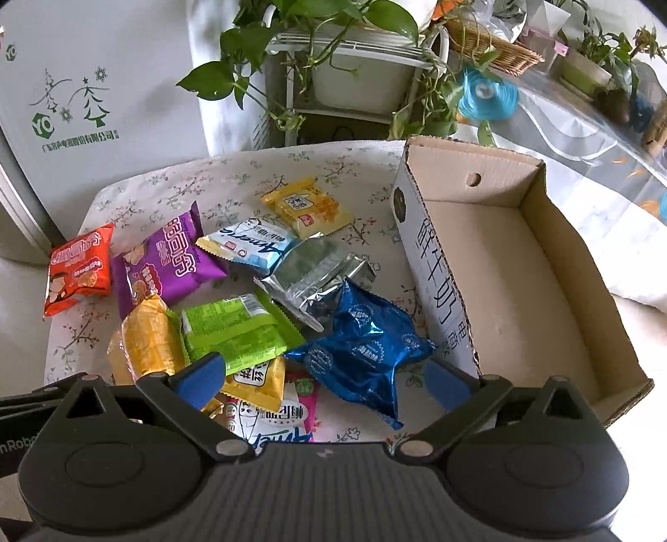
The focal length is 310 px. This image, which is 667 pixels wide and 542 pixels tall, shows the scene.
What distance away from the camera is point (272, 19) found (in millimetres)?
313

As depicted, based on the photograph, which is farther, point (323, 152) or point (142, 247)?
point (323, 152)

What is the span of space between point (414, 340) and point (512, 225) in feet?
0.773

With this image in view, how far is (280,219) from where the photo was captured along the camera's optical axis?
1.075 ft

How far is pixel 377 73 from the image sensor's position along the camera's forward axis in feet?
1.715

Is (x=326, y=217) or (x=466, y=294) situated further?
(x=326, y=217)

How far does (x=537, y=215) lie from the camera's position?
0.327 metres

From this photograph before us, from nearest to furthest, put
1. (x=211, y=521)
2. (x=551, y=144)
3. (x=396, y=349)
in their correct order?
(x=211, y=521) < (x=396, y=349) < (x=551, y=144)

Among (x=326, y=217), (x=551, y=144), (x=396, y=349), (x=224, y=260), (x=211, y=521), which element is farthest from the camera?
(x=551, y=144)

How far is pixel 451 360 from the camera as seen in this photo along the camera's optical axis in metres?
0.205

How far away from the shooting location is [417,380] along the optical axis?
232mm

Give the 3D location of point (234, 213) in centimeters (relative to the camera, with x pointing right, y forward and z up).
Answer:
(-10.9, 32.8, 6.3)

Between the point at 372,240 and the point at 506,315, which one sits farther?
the point at 372,240

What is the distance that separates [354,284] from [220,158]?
0.947 feet

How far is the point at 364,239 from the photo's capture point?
0.317 meters

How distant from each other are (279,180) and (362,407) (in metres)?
0.277

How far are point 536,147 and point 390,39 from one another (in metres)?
0.307

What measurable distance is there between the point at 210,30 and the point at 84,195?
1.333 feet

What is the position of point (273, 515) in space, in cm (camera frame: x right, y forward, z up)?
(-0.9, 3.7, -3.8)

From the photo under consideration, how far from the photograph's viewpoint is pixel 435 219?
0.325m

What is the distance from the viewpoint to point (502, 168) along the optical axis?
31.0 centimetres

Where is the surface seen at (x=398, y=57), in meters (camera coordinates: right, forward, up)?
(0.076, 0.294, 0.247)

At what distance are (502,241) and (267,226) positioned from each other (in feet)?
0.841
